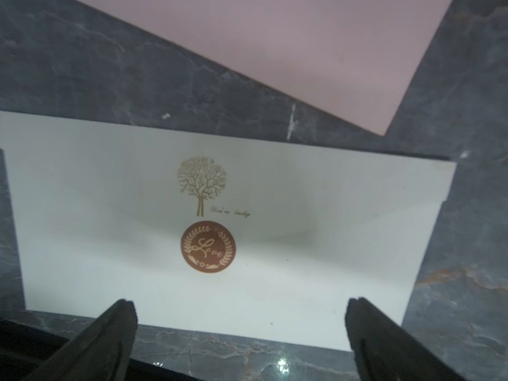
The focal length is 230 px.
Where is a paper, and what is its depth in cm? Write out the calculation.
Location: (130, 199)
Edge pixels: (13, 212), (421, 258)
Size in the image = √((421 - 13)² + (258 - 212)²) = 411 px
True size ≈ 22.7 cm
Distance from the camera = focal length × true size / size in the image = 230 × 22.7 / 411 = 12.7 cm
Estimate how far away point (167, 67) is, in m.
0.105
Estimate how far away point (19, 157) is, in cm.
12.1
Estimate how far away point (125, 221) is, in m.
0.127
